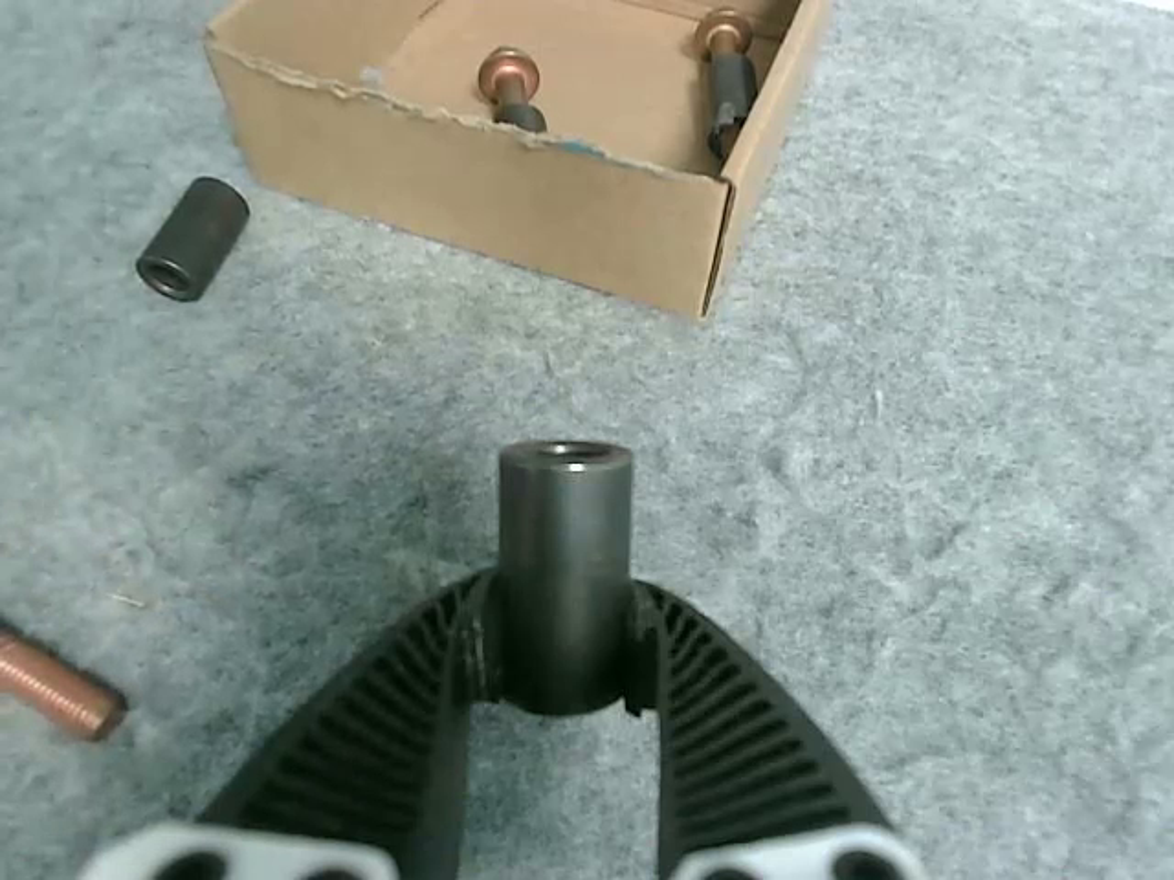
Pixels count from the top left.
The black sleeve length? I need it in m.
0.038
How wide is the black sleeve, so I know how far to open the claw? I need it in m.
0.018
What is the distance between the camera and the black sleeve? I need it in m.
0.112
